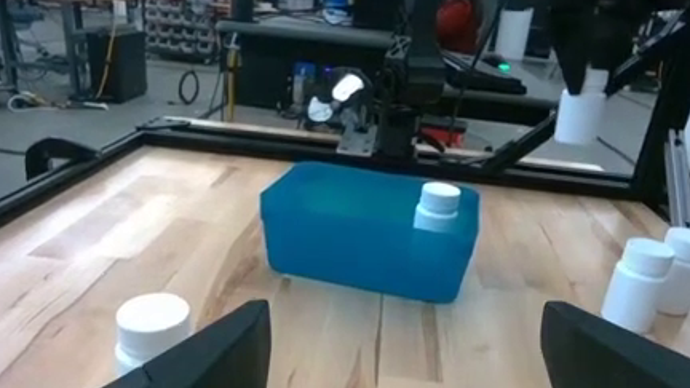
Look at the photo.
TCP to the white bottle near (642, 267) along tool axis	29.0 cm.
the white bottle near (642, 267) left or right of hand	Right.
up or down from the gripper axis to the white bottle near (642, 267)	Down.
